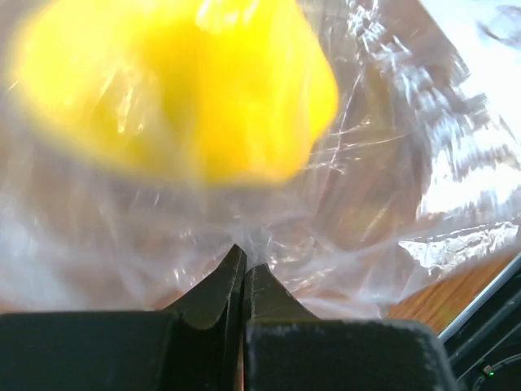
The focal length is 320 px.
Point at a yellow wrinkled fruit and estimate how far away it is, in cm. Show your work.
Position in the image: (208, 91)
Opposite edges: (18, 92), (337, 92)
Size in the image = 337 - 18 = 319 px
True size ≈ 13.1 cm
Distance = focal length · true size / size in the image = 320 · 13.1 / 319 = 13.1 cm
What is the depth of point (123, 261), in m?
0.169
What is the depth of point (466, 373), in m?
0.268
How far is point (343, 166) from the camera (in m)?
0.163
